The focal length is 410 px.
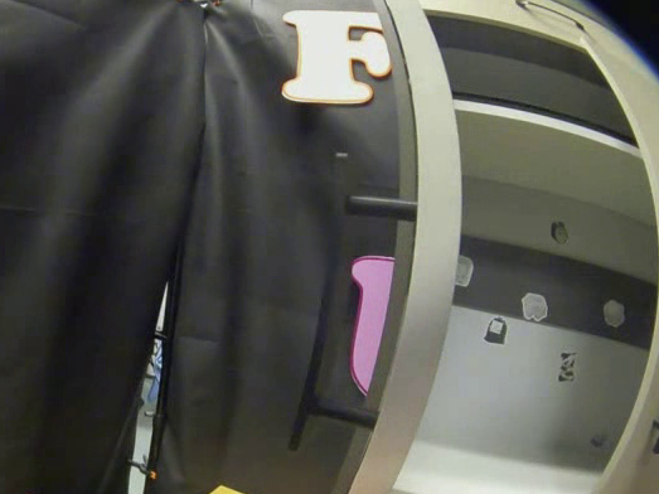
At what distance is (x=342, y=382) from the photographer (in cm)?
66.3

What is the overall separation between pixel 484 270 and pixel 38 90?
2.337 feet

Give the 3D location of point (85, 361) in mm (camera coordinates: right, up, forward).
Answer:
(-364, -193, 502)

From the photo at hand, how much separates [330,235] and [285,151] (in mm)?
212

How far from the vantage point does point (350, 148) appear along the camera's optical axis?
29.94 inches

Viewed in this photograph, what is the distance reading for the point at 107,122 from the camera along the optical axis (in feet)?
1.78

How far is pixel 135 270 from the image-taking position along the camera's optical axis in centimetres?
60.9

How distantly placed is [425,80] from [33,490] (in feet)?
2.33

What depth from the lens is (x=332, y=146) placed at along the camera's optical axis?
779mm

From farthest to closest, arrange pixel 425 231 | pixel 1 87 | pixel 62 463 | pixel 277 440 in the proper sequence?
1. pixel 277 440
2. pixel 62 463
3. pixel 1 87
4. pixel 425 231

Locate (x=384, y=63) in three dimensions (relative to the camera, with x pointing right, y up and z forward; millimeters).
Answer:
(158, 418, 750)

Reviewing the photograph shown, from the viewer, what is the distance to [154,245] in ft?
2.14

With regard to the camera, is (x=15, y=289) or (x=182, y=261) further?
(x=182, y=261)

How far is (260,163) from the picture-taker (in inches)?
32.27

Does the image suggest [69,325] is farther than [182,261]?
No

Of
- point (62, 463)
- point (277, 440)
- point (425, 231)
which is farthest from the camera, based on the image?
point (277, 440)

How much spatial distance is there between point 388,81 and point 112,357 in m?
0.79

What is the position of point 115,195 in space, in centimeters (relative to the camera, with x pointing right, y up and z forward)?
(-32.4, 10.3, 56.7)

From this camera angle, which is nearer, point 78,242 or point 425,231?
point 425,231

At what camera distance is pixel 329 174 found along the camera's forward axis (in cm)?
79.6

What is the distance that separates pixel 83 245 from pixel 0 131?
225 millimetres

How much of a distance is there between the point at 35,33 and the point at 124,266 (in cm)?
46.4

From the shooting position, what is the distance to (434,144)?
0.14 metres
